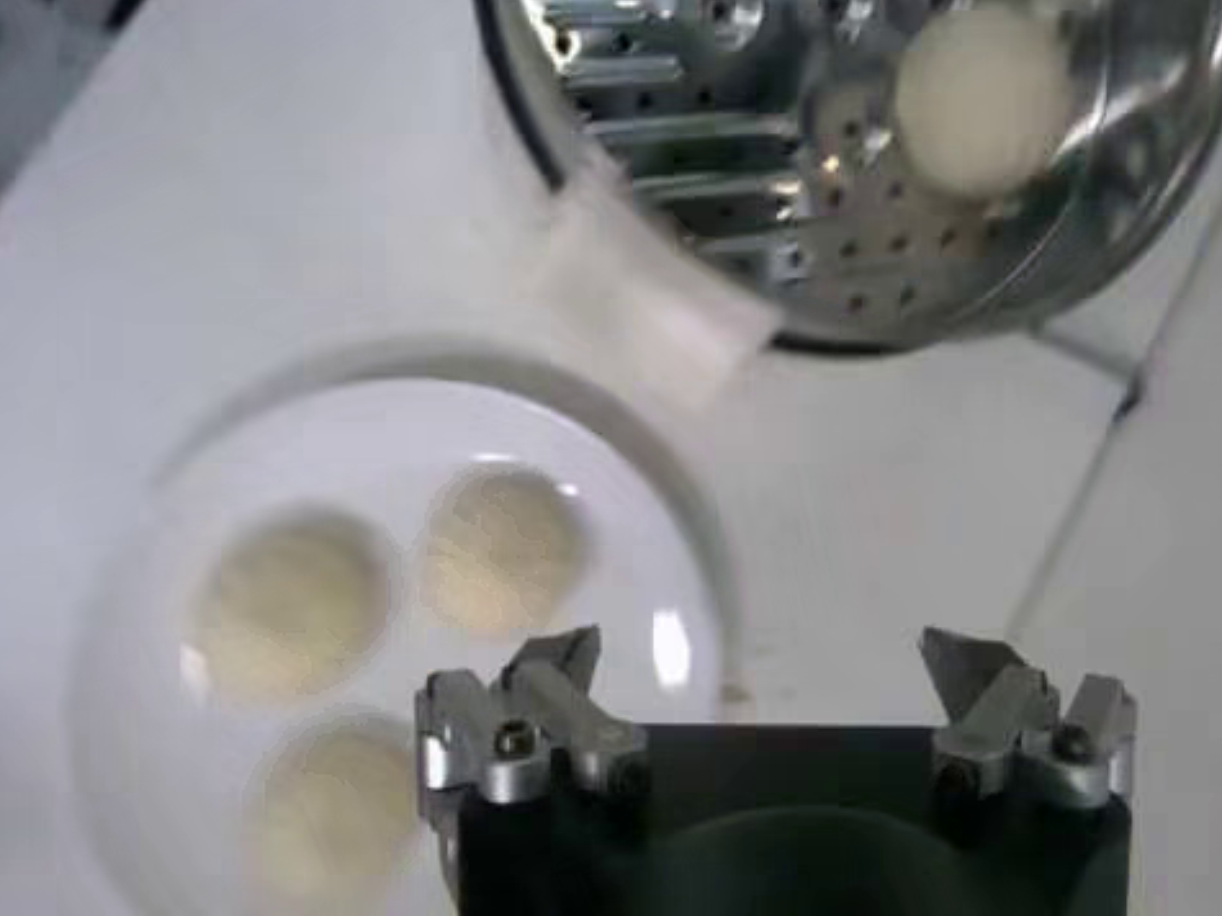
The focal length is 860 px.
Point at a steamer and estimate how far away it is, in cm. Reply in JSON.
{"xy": [1128, 147], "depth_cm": 33.8}
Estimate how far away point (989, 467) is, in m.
0.55
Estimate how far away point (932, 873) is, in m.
0.13
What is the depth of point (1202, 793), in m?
0.61
